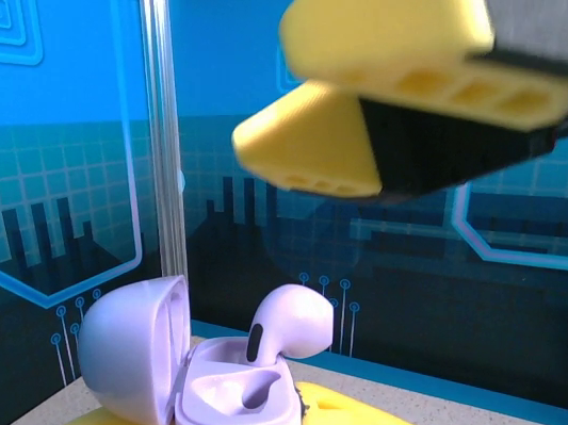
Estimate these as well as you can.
(1) Which way, right or left, is the correct direction to pan the camera to centre the small lilac plastic charging case at pixel (147, 388)?
Solution: Left.
(2) Seen from the camera, is the motion left or right when the hand shifts sideways from where the lilac earbud at pixel (292, 325) is to where the lid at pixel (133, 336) is?
Solution: Left.
(3) If a detector's box for the lid landed squarely on the lilac earbud at pixel (292, 325), is the box displaced to the right or left of where it belongs?
Solution: Right.
